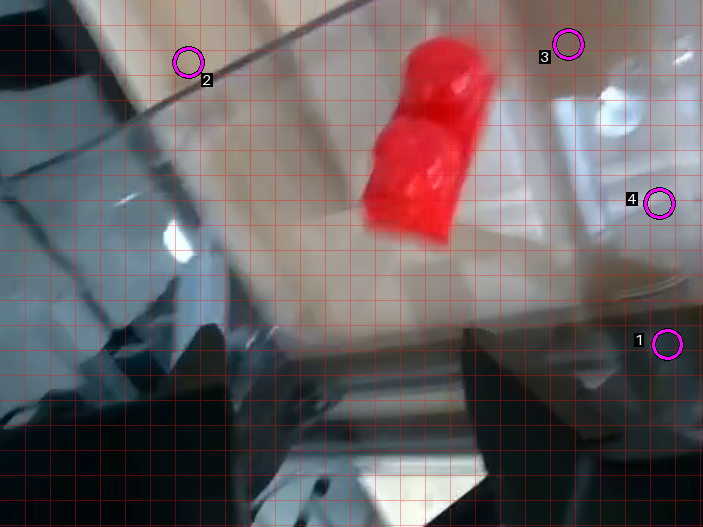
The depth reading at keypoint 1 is 21.9 cm.
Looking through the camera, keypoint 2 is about 23.7 cm away.
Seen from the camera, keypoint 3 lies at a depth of 17.9 cm.
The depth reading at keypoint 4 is 19.8 cm.
